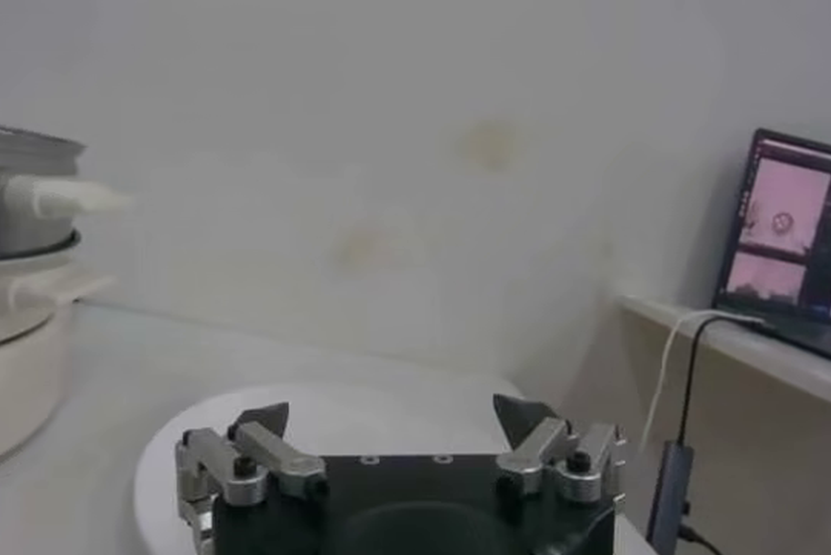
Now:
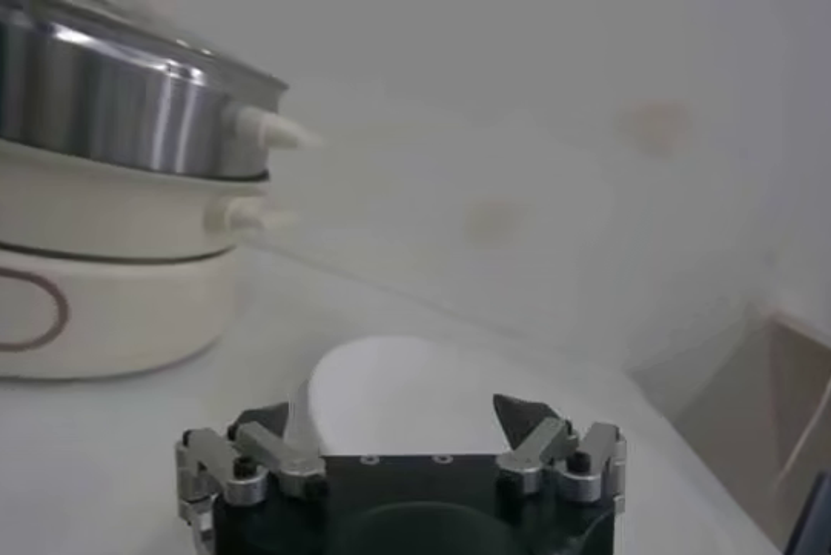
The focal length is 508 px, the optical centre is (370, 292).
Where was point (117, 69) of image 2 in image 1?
out of view
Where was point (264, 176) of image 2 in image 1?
[72, 241]
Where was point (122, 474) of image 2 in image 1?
out of view
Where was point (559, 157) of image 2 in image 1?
[407, 180]
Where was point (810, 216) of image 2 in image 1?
[630, 208]
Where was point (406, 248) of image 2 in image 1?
[273, 287]
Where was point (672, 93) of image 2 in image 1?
[496, 111]
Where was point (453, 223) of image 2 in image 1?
[317, 256]
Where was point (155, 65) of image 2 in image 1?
out of view
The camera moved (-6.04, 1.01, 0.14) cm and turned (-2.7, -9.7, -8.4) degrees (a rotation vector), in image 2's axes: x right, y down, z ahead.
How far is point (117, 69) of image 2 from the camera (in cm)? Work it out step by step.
Same point in image 1: out of view, so can't triangulate
Depth ≈ 26.5 cm
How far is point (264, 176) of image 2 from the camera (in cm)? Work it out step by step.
Same point in image 1: (72, 241)
Lens distortion: small
Corrected for the turn = (72, 241) rotated by (2.7, 9.7, 8.4) degrees = (187, 188)
Shift in x = 187 − 264 = -77 px
Pixels from centre = 187 − 370 = -183 px
Depth = (focal length × move right − pixels from centre × move ahead) / shift = (508 × (-6.04) − (-183) × 0.14) / (-77) = (-3068.32 − (-25.62)) / (-77) = -3042.7 / (-77) = 39.5 cm
